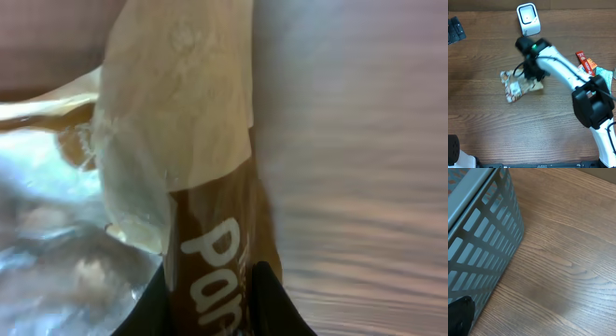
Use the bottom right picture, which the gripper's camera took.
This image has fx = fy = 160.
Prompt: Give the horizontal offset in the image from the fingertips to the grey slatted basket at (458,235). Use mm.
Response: 92 millimetres left, roughly.

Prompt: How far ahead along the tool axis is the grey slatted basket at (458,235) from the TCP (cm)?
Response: It's 6.8 centimetres.

